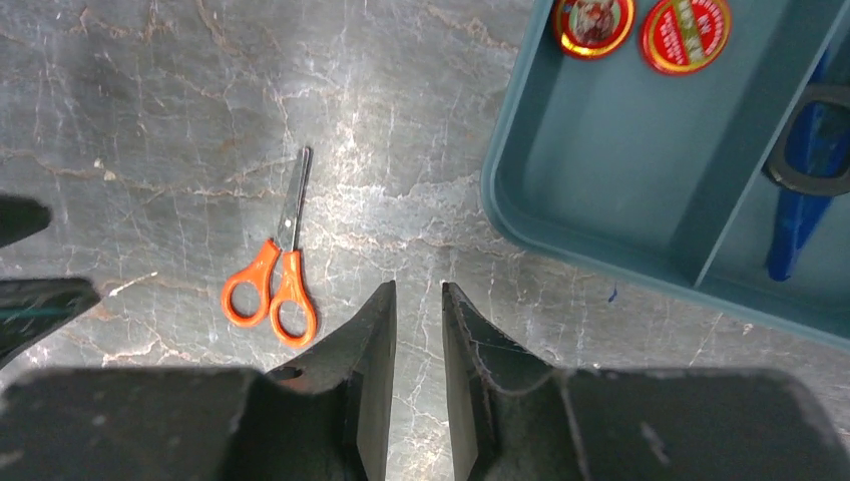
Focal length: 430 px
<question>Which is closer, the lid at (689, 24) or the teal compartment tray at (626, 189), to the gripper fingertips? Answer in a sentence.</question>
<answer>From the fingertips, the nearer of the lid at (689, 24) and the teal compartment tray is the teal compartment tray.</answer>
<question>Would the hand remain short of the scissors at (255, 276) following a 2 cm forward move along its axis? True or false?</question>
<answer>true</answer>
<question>For the scissors at (255, 276), what's the left/right correction for the gripper, in cm? Answer in a sentence.</question>
<answer>The left/right displacement of the scissors at (255, 276) relative to the tool tip is 7.5 cm to the left.</answer>
